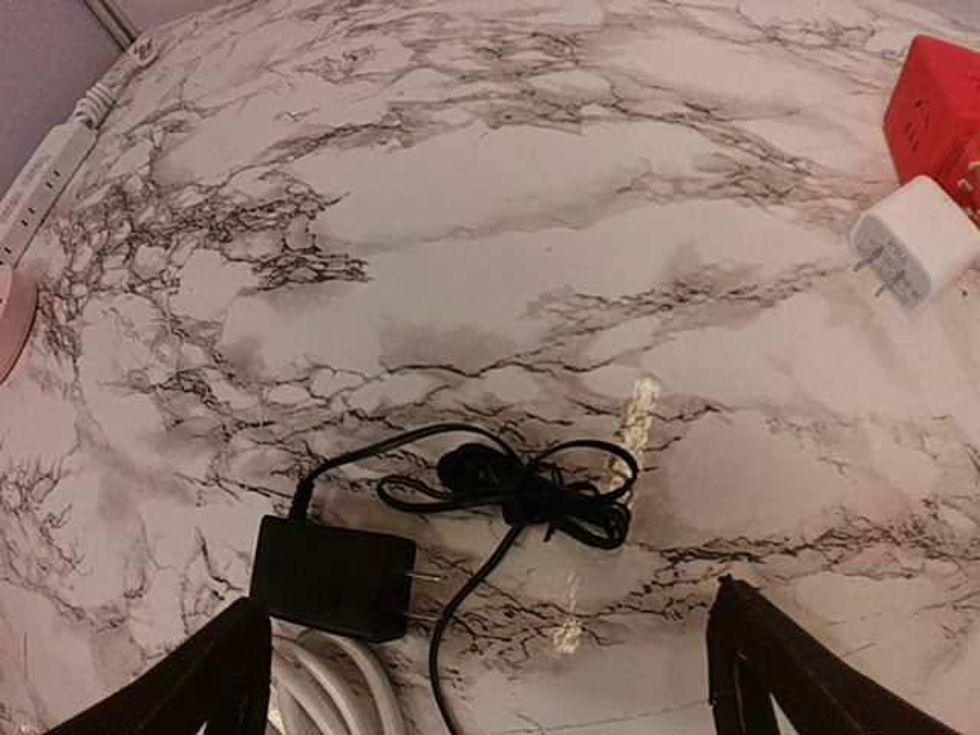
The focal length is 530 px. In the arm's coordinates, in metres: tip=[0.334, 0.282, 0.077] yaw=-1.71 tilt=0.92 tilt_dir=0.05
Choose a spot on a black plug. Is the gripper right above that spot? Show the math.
Black plug: at (325, 578)
Spot straight below the gripper: (531, 617)
Error right in the image ≈ -0.060 m
Error up in the image ≈ 0.011 m
Image right, in the arm's axes = (cos(yaw), sin(yaw)) = (cos(-1.71), sin(-1.71)) = (-0.139, -0.990)
Image up, in the arm's axes = (-sin(yaw), cos(yaw)) = (0.990, -0.139)
Move = error right · image right + error up · image up = -0.060 · (-0.139, -0.990) + 0.011 · (0.990, -0.139) = (0.019, 0.058) m
Goal = tip + move = (0.334, 0.282) + (0.019, 0.058) = (0.353, 0.340) m
Length of the move = √(0.019² + 0.058²) = 0.061 m
Lined up (within 0.02 m)? 0.061 ≥ 0.02, so no
